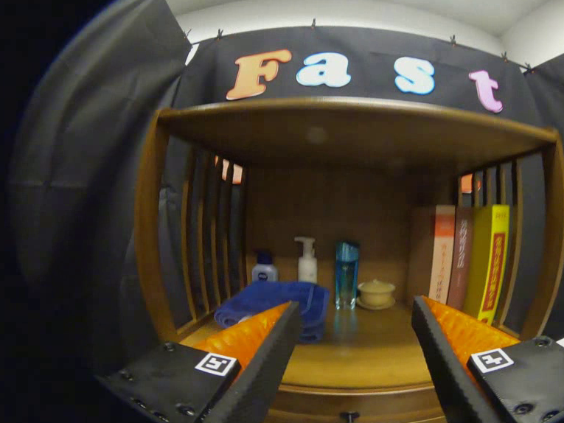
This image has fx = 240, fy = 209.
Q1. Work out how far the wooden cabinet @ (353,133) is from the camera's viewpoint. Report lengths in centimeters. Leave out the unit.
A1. 30.7

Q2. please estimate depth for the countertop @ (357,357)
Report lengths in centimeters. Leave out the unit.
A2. 30.3

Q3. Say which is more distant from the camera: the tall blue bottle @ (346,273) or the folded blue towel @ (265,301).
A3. tall blue bottle

